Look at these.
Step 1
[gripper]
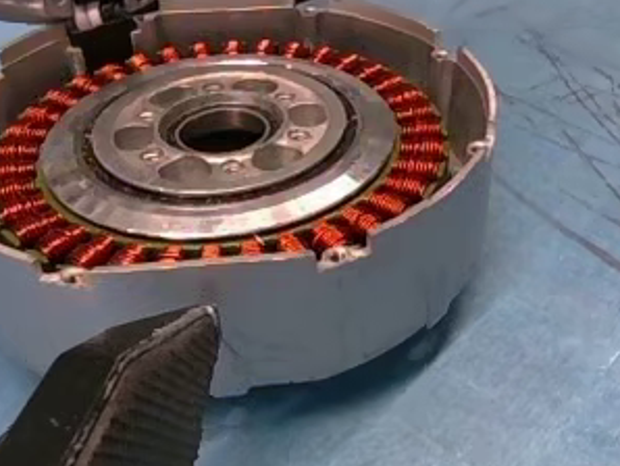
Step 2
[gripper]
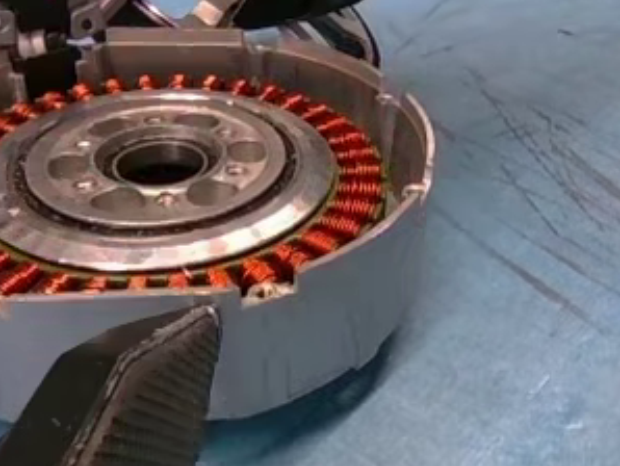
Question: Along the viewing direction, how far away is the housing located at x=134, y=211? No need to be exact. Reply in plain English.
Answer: About 0.14 m.

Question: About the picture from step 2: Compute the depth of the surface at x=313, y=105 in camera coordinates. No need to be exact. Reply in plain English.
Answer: Maybe 0.17 m.

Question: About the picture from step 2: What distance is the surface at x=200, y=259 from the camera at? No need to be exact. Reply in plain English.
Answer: That's 0.13 m.

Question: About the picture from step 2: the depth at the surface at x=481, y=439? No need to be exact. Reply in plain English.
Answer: 0.13 m.

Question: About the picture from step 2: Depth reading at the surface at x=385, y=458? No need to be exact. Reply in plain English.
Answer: Around 0.13 m.

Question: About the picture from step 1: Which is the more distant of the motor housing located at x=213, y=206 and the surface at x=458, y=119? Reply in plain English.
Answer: The surface at x=458, y=119, it's more distant.

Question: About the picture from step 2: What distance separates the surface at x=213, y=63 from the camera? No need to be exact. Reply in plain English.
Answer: About 0.18 m from the camera.

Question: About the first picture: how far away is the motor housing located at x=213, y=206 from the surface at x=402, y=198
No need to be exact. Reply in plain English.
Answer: I'd say 0.03 m.

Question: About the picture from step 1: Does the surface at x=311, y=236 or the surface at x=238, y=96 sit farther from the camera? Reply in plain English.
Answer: The surface at x=238, y=96.

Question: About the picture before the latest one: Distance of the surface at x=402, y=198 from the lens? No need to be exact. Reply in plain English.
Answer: I'd say 0.13 m.

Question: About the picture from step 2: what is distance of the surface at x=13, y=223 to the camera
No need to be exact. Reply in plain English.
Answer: Close to 0.13 m.

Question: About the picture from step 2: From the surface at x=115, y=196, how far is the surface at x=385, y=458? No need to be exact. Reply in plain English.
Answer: Roughly 0.06 m.

